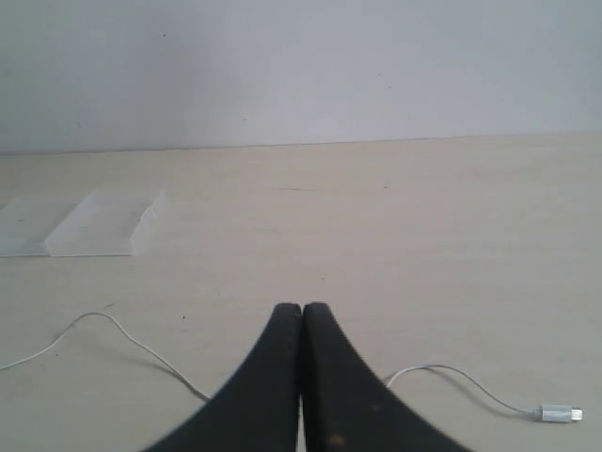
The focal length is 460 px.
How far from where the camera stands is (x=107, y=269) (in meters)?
0.463

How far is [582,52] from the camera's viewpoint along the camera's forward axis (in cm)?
63.1

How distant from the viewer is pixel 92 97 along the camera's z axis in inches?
27.06

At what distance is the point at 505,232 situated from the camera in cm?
49.0

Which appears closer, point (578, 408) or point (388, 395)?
point (388, 395)

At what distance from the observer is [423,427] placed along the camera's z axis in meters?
0.067

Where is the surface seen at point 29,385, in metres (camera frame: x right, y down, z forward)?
(-0.201, 0.132, 0.348)

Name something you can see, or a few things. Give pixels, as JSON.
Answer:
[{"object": "clear case", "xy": [98, 226]}]

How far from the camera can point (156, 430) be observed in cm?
31.3

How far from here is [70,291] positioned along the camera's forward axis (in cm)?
43.7

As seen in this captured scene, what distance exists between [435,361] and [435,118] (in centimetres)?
42.7

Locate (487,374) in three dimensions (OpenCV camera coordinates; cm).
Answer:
(13.7, 12.1, 34.1)

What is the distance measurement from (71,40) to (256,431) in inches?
27.78

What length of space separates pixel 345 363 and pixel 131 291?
15.26 inches

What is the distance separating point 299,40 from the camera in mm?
631

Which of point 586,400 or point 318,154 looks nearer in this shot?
point 586,400

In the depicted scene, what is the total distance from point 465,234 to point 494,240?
0.093ft

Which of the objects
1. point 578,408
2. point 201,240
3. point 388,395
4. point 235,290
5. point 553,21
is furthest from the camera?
point 553,21
